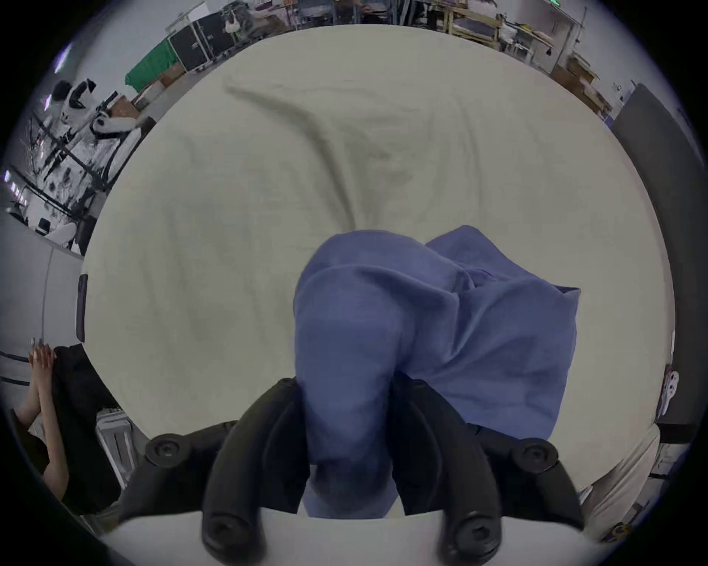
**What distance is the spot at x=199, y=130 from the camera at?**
~22.1 cm.

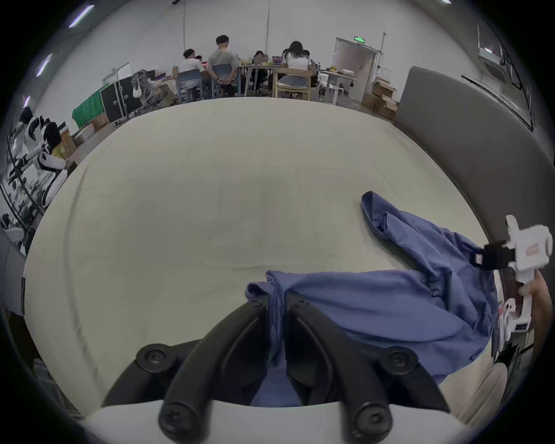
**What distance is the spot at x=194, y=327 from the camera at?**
~15.2 cm.

